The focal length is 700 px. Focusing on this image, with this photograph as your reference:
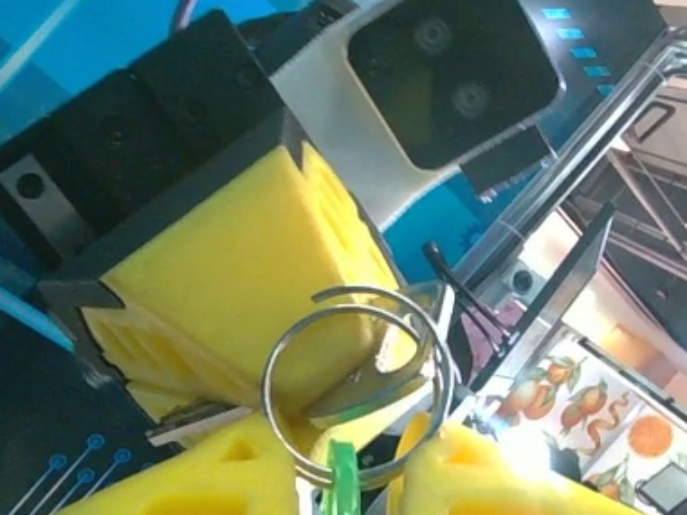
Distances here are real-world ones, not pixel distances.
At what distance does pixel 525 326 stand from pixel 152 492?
64.3 cm

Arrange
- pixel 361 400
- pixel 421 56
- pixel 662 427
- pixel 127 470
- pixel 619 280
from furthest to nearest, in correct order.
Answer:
pixel 619 280
pixel 662 427
pixel 127 470
pixel 421 56
pixel 361 400

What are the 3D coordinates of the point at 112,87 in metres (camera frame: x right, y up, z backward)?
(-0.051, 0.038, -0.152)

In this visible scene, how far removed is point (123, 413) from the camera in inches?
30.15

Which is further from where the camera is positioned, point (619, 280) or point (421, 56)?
point (619, 280)

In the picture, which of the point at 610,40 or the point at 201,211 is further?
the point at 610,40

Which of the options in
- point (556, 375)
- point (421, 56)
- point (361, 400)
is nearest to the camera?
point (361, 400)

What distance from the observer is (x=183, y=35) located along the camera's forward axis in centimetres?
15.2

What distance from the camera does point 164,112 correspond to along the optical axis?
0.155m

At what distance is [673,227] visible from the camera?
5.255 metres

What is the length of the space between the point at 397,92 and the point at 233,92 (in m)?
0.040

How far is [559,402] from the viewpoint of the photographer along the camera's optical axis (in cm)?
390.6

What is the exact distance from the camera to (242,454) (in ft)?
0.271

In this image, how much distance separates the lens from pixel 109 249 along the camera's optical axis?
12.0cm

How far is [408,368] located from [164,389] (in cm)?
4.7

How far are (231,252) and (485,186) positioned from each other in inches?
4.08

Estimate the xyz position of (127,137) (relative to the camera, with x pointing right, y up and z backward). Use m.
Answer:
(-0.048, 0.027, -0.155)

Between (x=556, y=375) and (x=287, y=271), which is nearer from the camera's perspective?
(x=287, y=271)

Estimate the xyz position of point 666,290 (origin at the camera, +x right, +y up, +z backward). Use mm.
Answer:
(2556, -259, -5588)

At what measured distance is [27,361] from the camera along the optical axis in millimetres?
707

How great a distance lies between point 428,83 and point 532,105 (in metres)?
0.026

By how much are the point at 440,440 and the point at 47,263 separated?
11.3 centimetres

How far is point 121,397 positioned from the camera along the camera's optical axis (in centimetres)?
75.7
